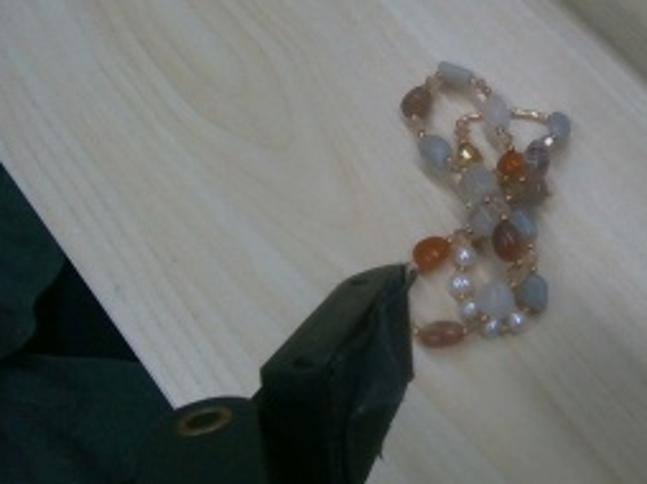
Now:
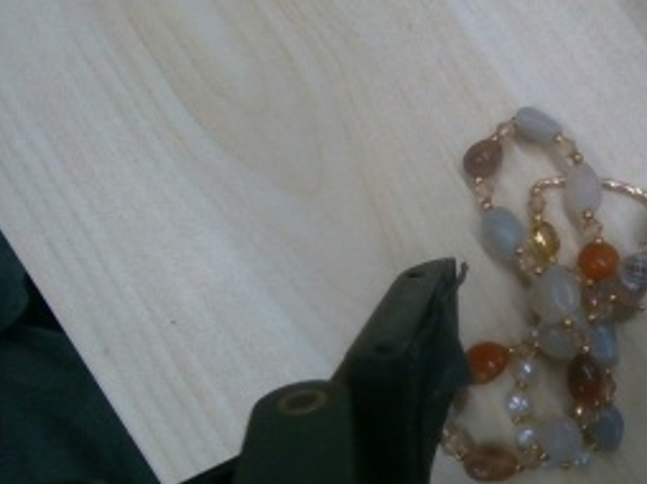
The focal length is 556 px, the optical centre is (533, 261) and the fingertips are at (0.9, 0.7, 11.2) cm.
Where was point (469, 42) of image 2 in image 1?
[400, 26]
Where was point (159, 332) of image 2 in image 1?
[162, 269]
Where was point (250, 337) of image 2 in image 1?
[239, 264]
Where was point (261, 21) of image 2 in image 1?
[240, 31]
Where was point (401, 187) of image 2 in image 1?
[354, 134]
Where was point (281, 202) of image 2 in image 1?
[261, 157]
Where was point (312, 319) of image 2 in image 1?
[289, 242]
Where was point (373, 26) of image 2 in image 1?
[326, 25]
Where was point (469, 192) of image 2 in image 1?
[408, 131]
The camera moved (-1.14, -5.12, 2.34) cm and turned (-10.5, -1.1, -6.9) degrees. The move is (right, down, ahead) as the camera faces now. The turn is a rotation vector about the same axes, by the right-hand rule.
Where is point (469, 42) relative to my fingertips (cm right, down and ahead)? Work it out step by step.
In image 1: (400, 26)
Lens distortion: small
Corrected for the turn = (400, 26) rotated by (10.5, 1.1, 6.9) degrees = (436, -120)
Shift in y = -120 − 42 = -162 px
Pixels from centre = -120 − 261 = -381 px
Depth = (focal length × move down − pixels from centre × move ahead) / shift = (556 × (-5.12) − (-381) × 2.34) / (-162) = (-2846.72 − (-891.54)) / (-162) = -1955.18 / (-162) = 12.1 cm
Right of the camera = (x − centre x) × depth / focal length = (469 − 533) × 12.1 / 556 = -1.4 cm
Down from the camera = (y − centre y) × depth / focal length = (42 − 261) × 12.1 / 556 = -4.8 cm
From the fingertips = (right, down, depth) − fingertips = (-1.4, -4.8, 12.1) − (0.9, 0.7, 11.2) = (-2.3, -5.5, 0.9) cm
Would closing now pinch that exact spot? no
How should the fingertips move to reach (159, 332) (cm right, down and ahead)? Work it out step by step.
In image 1: (162, 269)
Lens distortion: small
Corrected for the turn = (162, 269) rotated by (10.5, 1.1, 6.9) degrees = (177, 122)
Shift in y = 122 − 332 = -210 px
Pixels from centre = 122 − 261 = -139 px
Depth = (focal length × move down − pixels from centre × move ahead) / shift = (556 × (-5.12) − (-139) × 2.34) / (-210) = (-2846.72 − (-325.26)) / (-210) = -2521.46 / (-210) = 12.0 cm
Right of the camera = (x − centre x) × depth / focal length = (159 − 533) × 12.0 / 556 = -8.1 cm
Down from the camera = (y − centre y) × depth / focal length = (332 − 261) × 12.0 / 556 = 1.5 cm
From the fingertips = (right, down, depth) − fingertips = (-8.1, 1.5, 12.0) − (0.9, 0.7, 11.2) = (-9.0, 0.8, 0.8) cm
Would closing now pinch that exact spot? no
